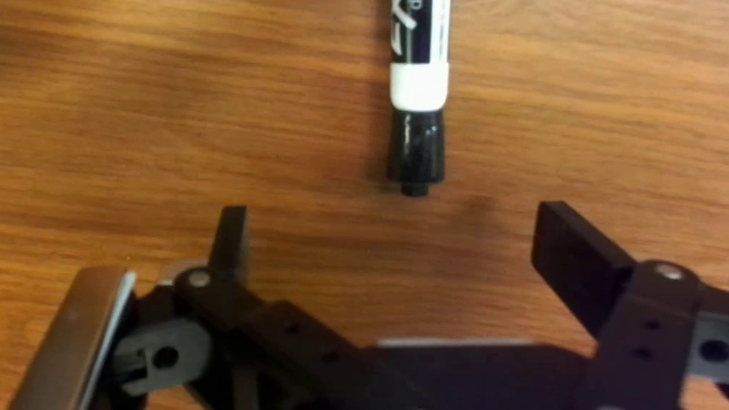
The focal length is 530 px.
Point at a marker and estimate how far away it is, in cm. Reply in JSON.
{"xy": [420, 45], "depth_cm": 16.2}
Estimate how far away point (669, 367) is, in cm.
8.3
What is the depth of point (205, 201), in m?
0.190
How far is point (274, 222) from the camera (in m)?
0.192
